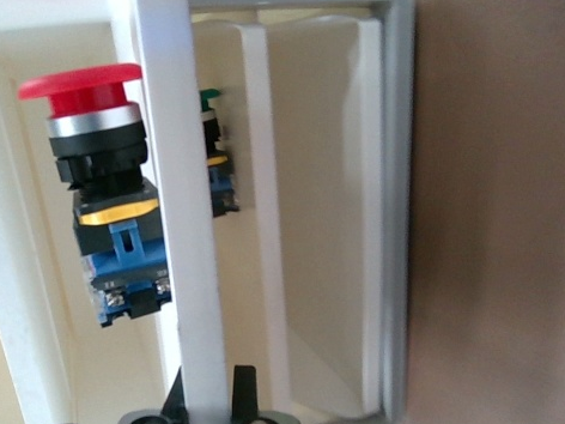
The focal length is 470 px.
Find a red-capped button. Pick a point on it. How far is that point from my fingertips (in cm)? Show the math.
Where the fingertips would meet: at (216, 409), depth ≈ 16.4 cm
Red-capped button: at (78, 91), depth ≈ 13.1 cm
Ahead = object depth - fingertip depth = 13.1 - 16.4 = -3.3 cm
Right of the fingertips ≈ -3.7 cm
Down from the fingertips ≈ -10.3 cm
Straight-line distance = √(ahead² + right² + down²) = √((-3.3)² + (-3.7)² + (-10.3)²) = 11.4 cm
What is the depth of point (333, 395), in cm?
33.7
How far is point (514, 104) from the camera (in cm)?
19.6
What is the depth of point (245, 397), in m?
0.138
